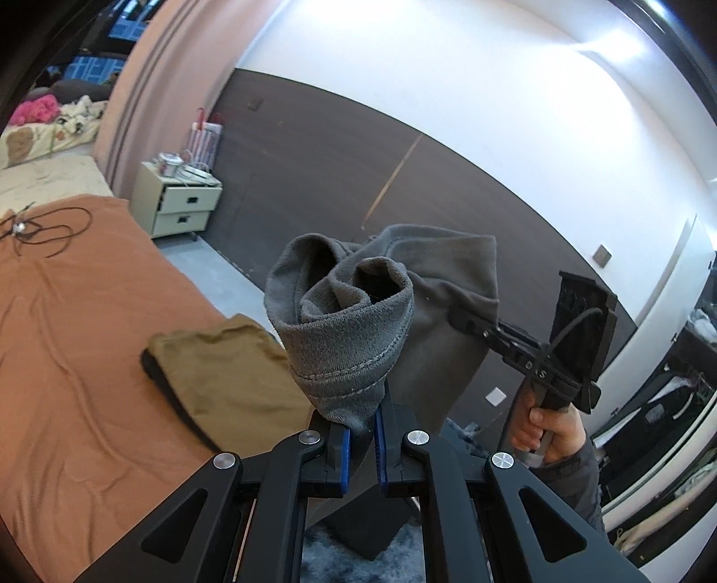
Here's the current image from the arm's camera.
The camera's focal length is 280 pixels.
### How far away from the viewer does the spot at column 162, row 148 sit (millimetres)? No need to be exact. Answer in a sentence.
From the viewpoint of this photo, the spot at column 162, row 148 is 1055 millimeters away.

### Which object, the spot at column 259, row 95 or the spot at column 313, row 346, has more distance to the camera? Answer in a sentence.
Between the spot at column 313, row 346 and the spot at column 259, row 95, the one that lies farther from the camera is the spot at column 259, row 95.

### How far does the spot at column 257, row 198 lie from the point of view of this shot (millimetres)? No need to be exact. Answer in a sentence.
Seen from the camera, the spot at column 257, row 198 lies at a depth of 1285 millimeters.

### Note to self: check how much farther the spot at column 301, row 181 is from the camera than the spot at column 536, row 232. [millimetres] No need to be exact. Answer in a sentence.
In this image, the spot at column 301, row 181 is behind the spot at column 536, row 232 by roughly 235 millimeters.

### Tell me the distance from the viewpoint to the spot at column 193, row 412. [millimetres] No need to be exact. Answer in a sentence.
The distance from the camera to the spot at column 193, row 412 is 317 millimeters.

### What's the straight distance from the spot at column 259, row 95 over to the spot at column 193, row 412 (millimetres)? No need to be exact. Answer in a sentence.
The segment joining the spot at column 259, row 95 and the spot at column 193, row 412 has a length of 1570 millimeters.

